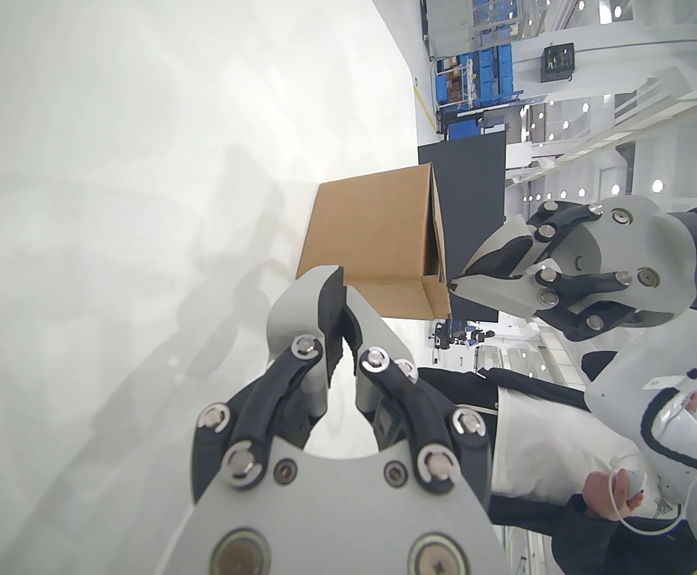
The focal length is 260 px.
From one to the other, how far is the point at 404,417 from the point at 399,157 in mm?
432

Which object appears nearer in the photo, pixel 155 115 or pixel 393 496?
pixel 393 496

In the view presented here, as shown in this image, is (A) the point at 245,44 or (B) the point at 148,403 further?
(A) the point at 245,44

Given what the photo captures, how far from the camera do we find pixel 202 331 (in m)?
0.118

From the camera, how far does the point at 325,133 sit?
21.4 cm

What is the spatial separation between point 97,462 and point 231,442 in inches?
2.46

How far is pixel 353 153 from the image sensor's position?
0.862 ft

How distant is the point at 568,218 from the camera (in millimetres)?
148

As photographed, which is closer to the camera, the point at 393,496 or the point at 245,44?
the point at 393,496

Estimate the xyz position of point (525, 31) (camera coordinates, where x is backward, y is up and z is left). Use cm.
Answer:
(-443.8, 498.0, -356.0)

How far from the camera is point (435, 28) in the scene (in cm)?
432.1

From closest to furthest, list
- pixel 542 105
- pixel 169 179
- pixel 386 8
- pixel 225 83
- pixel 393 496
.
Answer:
1. pixel 393 496
2. pixel 169 179
3. pixel 225 83
4. pixel 386 8
5. pixel 542 105

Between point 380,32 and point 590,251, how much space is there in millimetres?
374

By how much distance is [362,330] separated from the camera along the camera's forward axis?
0.106m

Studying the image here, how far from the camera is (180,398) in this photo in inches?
4.27

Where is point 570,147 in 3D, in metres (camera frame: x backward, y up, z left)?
(-5.512, 3.266, -5.244)

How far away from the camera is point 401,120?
0.419 metres

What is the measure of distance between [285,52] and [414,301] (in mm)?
187

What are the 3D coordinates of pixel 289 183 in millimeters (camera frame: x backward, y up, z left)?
(-174, 73, 34)

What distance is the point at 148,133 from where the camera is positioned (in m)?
0.095

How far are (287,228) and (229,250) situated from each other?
0.051 metres

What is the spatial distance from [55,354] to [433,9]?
6.684 m

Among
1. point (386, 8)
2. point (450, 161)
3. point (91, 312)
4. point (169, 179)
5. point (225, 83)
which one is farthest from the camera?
point (386, 8)
